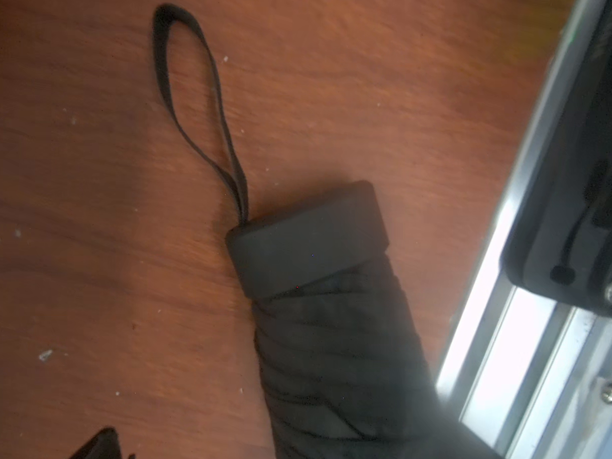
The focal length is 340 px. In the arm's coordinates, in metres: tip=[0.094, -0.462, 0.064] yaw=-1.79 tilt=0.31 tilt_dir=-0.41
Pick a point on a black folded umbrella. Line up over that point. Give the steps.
Black folded umbrella: pixel (336, 350)
Spot straight below the gripper: (281, 385)
Offset right in the image ≈ 0.019 m
Offset up in the image ≈ 0.011 m
Image right, in the arm's axes = (cos(yaw), sin(yaw)) = (cos(-1.79), sin(-1.79)) = (-0.217, -0.976)
Image up, in the arm's axes = (-sin(yaw), cos(yaw)) = (0.976, -0.217)
Move = offset right × image right + offset up × image up = 0.019 × (-0.217, -0.976) + 0.011 × (0.976, -0.217) = (0.007, -0.021) m
New position = tip + move = (0.094, -0.462) + (0.007, -0.021) = (0.101, -0.483) m
Length of the move = √(0.007² + (-0.021)²) = 0.022 m
Lined up before moving (within 0.02 m)? 0.022 ≥ 0.02, so no
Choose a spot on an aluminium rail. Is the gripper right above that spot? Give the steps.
Aluminium rail: pixel (483, 350)
Spot straight below the gripper: (281, 385)
Offset right in the image ≈ 0.090 m
Offset up in the image ≈ -0.004 m
Image right, in the arm's axes = (cos(yaw), sin(yaw)) = (cos(-1.79), sin(-1.79)) = (-0.217, -0.976)
Image up, in the arm's axes = (-sin(yaw), cos(yaw)) = (0.976, -0.217)
Move = offset right × image right + offset up × image up = 0.090 × (-0.217, -0.976) + (-0.004) × (0.976, -0.217) = (-0.023, -0.087) m
New position = tip + move = (0.094, -0.462) + (-0.023, -0.087) = (0.071, -0.549) m
Length of the move = √((-0.023)² + (-0.087)²) = 0.090 m
Lined up (within 0.02 m)? 0.090 ≥ 0.02, so no
